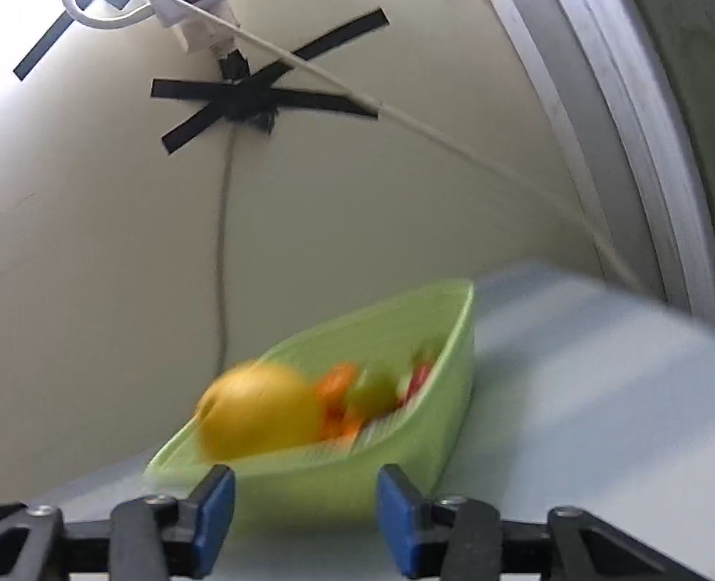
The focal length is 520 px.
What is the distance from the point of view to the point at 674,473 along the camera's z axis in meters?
0.17

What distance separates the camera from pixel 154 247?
47.5 cm

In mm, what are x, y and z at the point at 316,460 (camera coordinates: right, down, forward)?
(-15, 65, 198)

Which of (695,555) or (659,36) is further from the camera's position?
(659,36)

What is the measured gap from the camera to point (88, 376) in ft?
1.62

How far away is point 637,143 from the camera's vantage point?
408 millimetres

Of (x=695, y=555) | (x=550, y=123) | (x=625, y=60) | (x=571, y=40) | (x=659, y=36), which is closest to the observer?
(x=695, y=555)

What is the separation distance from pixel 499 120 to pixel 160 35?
32.3 cm

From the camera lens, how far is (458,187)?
0.48m

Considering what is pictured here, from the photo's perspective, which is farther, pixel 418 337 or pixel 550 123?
pixel 550 123

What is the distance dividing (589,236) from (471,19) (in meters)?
0.24

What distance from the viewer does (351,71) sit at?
455 millimetres

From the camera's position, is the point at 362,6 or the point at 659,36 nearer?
the point at 659,36

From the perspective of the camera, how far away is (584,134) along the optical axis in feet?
1.44

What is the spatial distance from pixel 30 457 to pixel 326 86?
0.51 metres

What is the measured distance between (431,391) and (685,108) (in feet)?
0.88

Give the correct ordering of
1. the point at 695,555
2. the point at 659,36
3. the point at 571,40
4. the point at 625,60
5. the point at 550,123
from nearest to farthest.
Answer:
the point at 695,555
the point at 659,36
the point at 625,60
the point at 571,40
the point at 550,123

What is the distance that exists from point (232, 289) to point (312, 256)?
0.08 m

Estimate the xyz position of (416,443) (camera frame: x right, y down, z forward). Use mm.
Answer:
(24, 60, 204)

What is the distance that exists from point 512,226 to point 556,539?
1.457 feet

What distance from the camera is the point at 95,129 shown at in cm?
44.6

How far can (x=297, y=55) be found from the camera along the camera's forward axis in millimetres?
443

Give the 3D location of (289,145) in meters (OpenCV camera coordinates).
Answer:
(-0.059, -0.131, 0.465)
